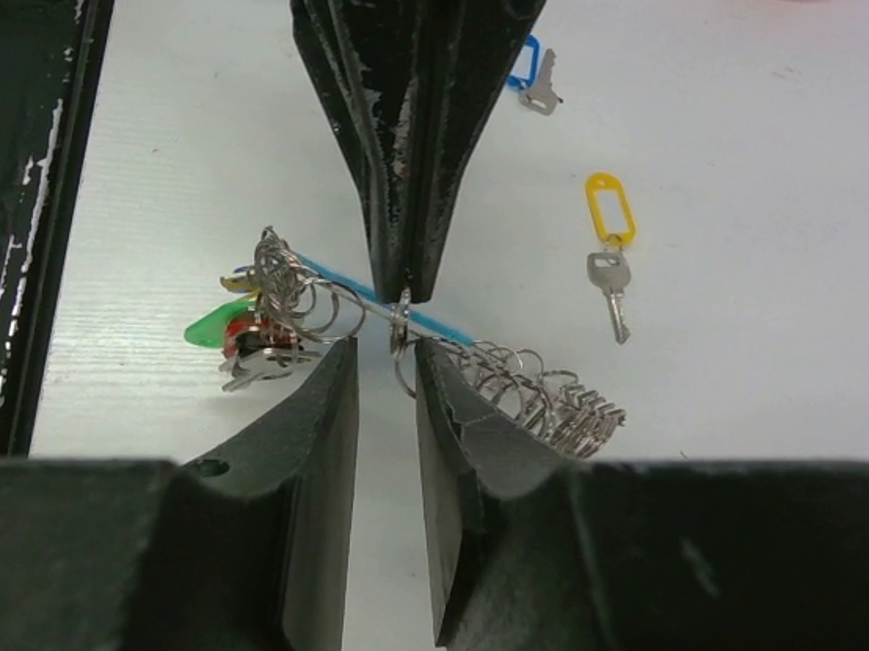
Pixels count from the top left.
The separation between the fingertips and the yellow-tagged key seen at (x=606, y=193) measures 25 cm.
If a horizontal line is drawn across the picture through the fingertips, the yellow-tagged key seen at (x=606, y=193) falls above it.
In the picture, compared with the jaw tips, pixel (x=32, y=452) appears lower.
